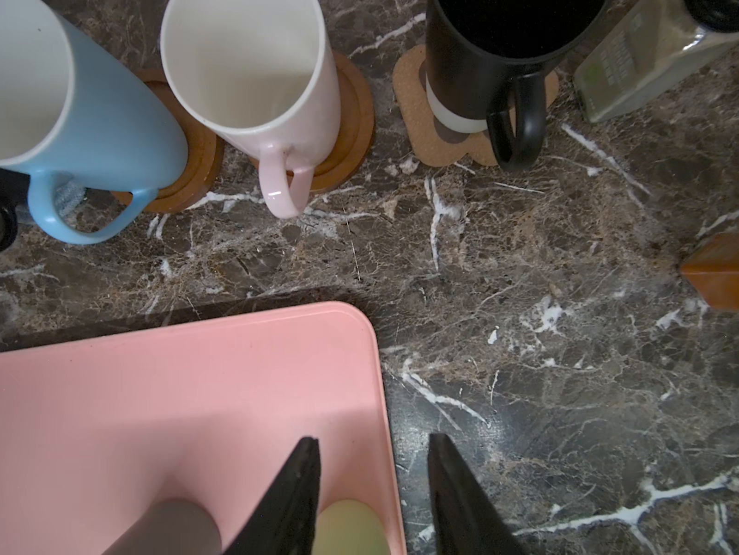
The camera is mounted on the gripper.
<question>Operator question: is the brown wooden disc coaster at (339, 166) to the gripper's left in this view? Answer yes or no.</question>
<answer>yes</answer>
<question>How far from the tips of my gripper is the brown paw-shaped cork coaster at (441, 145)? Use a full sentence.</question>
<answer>The straight-line distance between the gripper tips and the brown paw-shaped cork coaster at (441, 145) is 0.218 m.</answer>
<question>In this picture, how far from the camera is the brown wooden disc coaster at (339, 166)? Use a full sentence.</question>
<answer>The scene depth at the brown wooden disc coaster at (339, 166) is 0.246 m.</answer>
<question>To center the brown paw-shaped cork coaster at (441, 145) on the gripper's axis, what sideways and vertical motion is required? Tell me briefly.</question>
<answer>It's 0.056 m right and 0.062 m up.</answer>
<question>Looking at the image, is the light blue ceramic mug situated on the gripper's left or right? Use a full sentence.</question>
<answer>To grasp the light blue ceramic mug, the jaws have to slide left.</answer>
